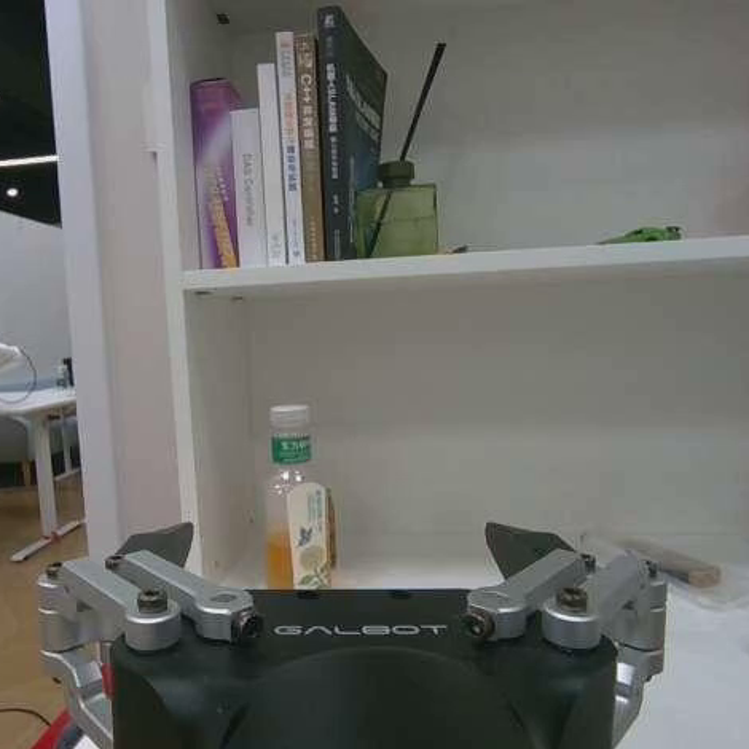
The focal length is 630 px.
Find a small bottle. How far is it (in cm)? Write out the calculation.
Pixel: (300, 550)
Edges: (267, 497), (327, 496)
Span in the image = √((327 − 267)² + (497 − 496)²) = 60 px
Actual span ≈ 6.2 cm
Depth = focal length × actual span / span in the image = 630 × 6.2 / 60 = 65.1 cm
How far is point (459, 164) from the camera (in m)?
0.798
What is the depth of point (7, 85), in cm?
563.1
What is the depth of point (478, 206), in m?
0.800
